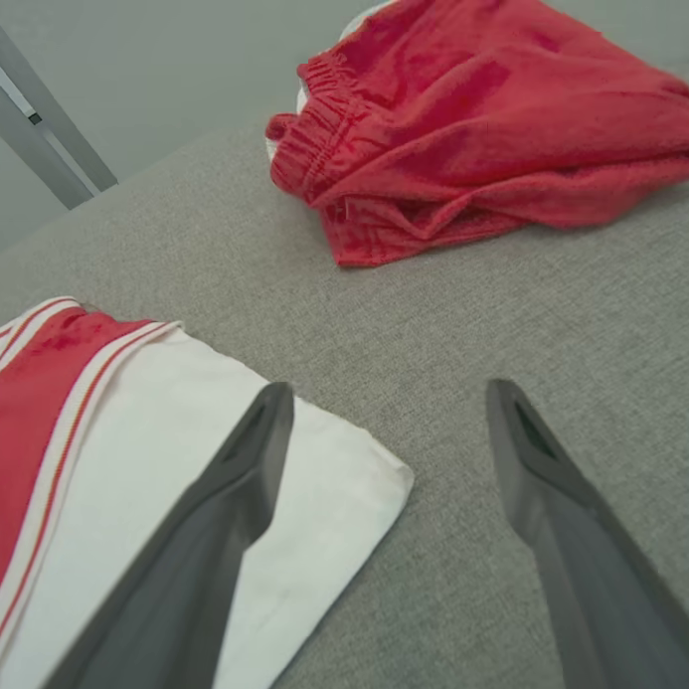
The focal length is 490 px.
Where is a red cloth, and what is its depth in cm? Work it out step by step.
Position in the image: (484, 125)
Opposite edges: (276, 153), (678, 79)
Size in pixels = sqrt((678 - 276)**2 + (153 - 79)**2) = 409 px
True size ~ 14.7 cm
Depth = focal length * true size / size in pixels = 490 * 14.7 / 409 = 17.6 cm
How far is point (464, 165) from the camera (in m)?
0.178
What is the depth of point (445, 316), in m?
0.174
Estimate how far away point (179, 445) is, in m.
0.169
